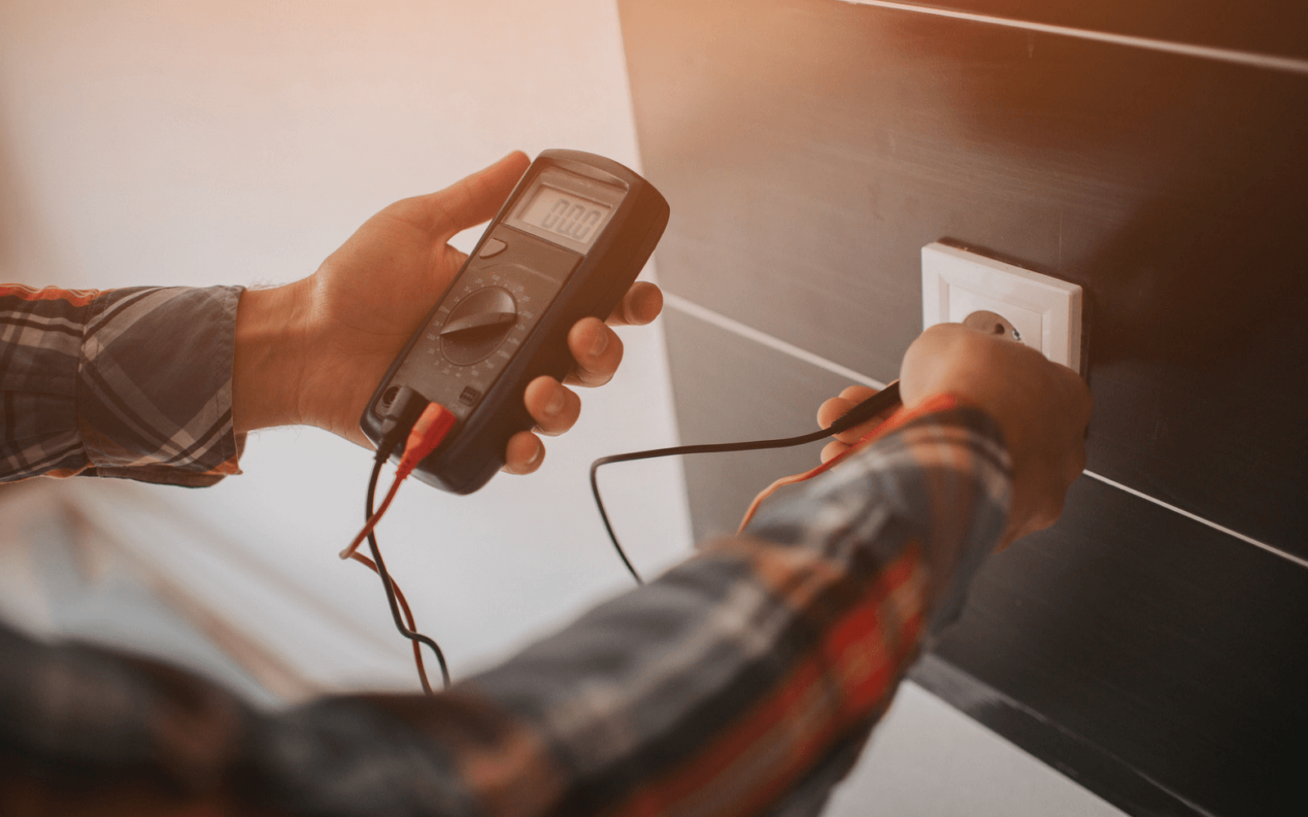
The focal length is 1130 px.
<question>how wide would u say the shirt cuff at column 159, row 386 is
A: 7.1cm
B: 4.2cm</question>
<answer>A</answer>
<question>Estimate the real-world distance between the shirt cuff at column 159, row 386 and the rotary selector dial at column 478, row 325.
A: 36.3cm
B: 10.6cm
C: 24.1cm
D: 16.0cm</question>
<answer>D</answer>
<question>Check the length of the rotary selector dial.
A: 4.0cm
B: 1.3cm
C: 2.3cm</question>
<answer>A</answer>
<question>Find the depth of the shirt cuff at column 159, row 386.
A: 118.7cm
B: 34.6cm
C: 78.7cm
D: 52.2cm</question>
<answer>D</answer>
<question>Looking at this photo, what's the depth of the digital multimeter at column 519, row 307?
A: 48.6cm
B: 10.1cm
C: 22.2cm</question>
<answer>A</answer>
